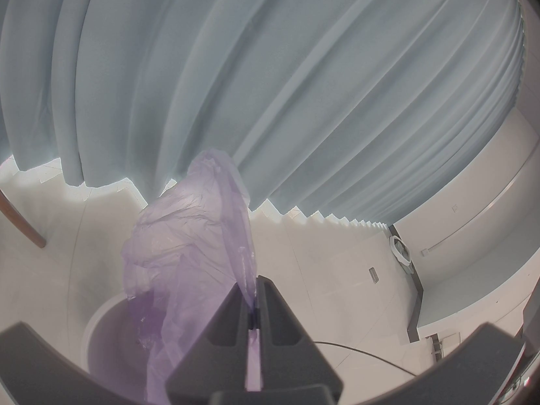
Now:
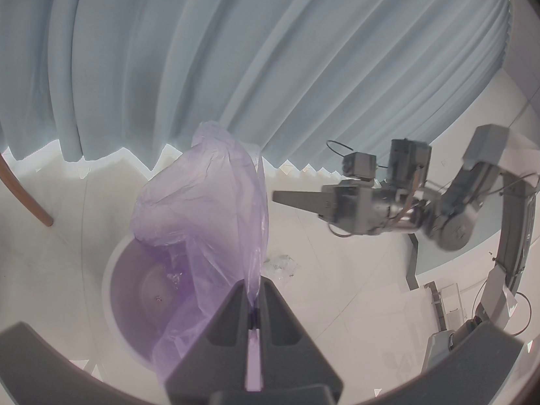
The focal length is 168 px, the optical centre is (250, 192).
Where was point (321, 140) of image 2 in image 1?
[332, 189]
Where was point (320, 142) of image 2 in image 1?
[331, 191]
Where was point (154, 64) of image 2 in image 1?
[162, 103]
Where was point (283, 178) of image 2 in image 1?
[289, 224]
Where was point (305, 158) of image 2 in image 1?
[314, 205]
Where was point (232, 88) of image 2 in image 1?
[243, 135]
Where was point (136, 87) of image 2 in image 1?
[143, 121]
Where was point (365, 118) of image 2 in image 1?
[380, 168]
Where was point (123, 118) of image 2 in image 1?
[129, 149]
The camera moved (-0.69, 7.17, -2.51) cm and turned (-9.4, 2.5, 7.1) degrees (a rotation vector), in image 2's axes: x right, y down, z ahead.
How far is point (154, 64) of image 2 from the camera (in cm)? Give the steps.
Same point in image 1: (162, 103)
Lens distortion: too large to triangulate
Depth ≈ 26.4 cm
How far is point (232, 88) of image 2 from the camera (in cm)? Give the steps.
Same point in image 1: (243, 135)
Lens distortion: too large to triangulate
Depth ≈ 38.6 cm
